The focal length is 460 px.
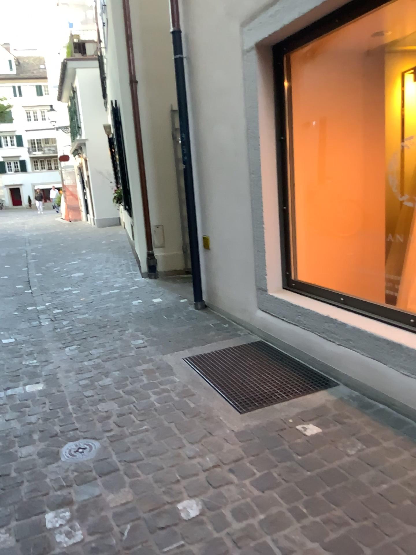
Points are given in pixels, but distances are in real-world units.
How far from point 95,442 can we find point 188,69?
329 centimetres

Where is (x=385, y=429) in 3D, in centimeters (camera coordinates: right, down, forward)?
(84, 74, 216)

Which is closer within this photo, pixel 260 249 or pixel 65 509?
pixel 65 509

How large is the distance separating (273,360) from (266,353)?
13 cm

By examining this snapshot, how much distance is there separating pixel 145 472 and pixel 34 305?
11.2 feet

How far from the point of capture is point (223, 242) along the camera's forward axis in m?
3.94

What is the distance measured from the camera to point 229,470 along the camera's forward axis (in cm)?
198

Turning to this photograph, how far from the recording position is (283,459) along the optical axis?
2012mm

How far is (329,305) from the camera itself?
286cm

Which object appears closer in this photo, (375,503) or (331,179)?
(375,503)

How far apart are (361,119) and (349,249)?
3.18 ft

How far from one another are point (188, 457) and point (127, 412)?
0.58 metres

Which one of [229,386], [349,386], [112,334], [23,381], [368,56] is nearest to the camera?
[349,386]

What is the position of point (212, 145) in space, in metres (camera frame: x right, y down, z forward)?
(0.04, -1.05, 3.85)

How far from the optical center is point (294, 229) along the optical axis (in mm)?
3363

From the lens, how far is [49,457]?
2146 mm

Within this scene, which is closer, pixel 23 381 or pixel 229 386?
pixel 229 386

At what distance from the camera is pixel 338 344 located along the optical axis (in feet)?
8.76

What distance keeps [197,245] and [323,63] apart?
1.91m

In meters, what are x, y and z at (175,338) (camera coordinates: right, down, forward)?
(-0.26, 0.54, 3.73)

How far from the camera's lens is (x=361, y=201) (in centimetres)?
356

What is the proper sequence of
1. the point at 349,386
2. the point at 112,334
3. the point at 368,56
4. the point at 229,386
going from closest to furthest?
the point at 349,386 → the point at 229,386 → the point at 368,56 → the point at 112,334

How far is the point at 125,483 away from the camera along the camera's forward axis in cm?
193
